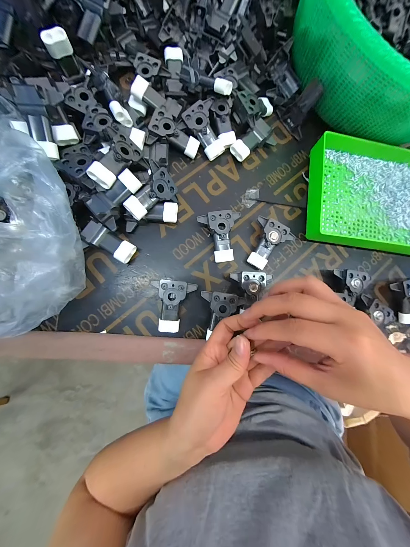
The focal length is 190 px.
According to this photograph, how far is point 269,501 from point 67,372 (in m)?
0.974

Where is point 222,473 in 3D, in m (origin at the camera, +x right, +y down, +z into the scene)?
(0.019, 0.212, 0.200)

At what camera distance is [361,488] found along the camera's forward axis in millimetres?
182

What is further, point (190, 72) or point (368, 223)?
point (368, 223)

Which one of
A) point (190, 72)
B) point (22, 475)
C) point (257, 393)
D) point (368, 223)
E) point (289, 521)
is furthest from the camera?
point (22, 475)

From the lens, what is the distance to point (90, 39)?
9.44 inches

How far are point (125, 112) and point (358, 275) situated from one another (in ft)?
1.213

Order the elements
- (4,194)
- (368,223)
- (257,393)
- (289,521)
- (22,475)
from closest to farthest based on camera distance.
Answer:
(289,521) → (4,194) → (368,223) → (257,393) → (22,475)

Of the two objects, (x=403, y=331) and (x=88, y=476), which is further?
(x=403, y=331)

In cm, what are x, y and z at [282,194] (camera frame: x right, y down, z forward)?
(11.8, -12.0, 28.6)

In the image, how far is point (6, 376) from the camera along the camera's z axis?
81.5cm

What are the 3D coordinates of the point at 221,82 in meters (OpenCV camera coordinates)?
(0.021, -0.242, 0.239)

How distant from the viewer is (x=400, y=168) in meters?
0.291

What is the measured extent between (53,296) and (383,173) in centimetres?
47.6

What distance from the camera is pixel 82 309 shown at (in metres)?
0.239

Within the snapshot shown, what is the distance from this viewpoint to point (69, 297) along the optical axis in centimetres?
20.6

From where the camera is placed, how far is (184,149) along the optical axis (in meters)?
0.259

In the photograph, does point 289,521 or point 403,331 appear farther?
point 403,331

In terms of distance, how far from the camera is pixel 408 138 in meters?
0.263

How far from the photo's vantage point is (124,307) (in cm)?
24.5

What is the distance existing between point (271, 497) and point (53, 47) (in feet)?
1.687

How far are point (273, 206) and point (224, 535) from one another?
35.8 centimetres

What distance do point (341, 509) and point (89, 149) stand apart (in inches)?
17.82
